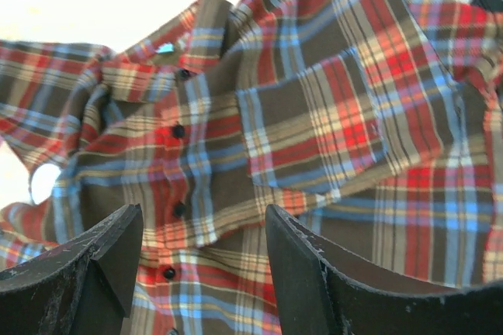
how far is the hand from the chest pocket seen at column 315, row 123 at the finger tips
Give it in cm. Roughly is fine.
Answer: 19
